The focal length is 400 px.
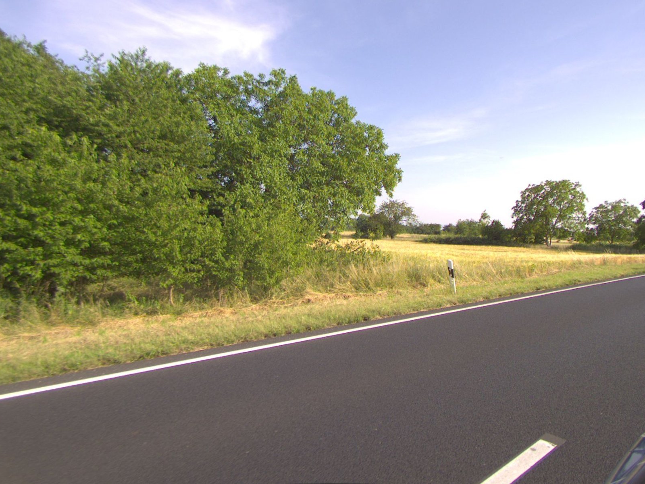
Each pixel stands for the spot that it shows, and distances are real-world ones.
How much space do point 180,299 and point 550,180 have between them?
206 ft

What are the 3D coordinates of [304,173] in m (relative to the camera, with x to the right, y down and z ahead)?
(-0.93, -3.53, 21.31)

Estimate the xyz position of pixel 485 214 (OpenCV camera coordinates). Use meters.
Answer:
(32.53, -5.20, 78.74)

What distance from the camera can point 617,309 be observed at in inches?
335

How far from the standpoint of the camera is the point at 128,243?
34.8ft

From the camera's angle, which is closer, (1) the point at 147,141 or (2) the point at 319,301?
(2) the point at 319,301

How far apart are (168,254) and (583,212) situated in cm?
6497

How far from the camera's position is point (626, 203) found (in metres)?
64.0

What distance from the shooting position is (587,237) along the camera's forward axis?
62.0m

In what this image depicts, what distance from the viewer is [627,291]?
11.3 meters

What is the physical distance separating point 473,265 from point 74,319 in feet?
49.1

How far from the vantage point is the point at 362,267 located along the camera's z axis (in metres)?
13.2

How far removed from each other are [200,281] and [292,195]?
8509 millimetres

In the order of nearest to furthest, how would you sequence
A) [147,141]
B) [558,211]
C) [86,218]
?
1. [86,218]
2. [147,141]
3. [558,211]

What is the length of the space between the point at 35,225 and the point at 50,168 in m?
1.25

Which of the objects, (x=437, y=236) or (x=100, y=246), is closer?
(x=100, y=246)

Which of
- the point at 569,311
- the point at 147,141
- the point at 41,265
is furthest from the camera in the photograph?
the point at 147,141

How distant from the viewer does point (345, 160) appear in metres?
23.3

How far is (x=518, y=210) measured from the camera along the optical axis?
61859 millimetres

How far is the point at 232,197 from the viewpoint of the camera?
1913cm

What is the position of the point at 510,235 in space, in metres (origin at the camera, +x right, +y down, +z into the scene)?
(31.11, -1.06, 65.21)

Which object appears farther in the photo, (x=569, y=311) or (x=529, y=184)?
(x=529, y=184)

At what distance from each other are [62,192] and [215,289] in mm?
4240
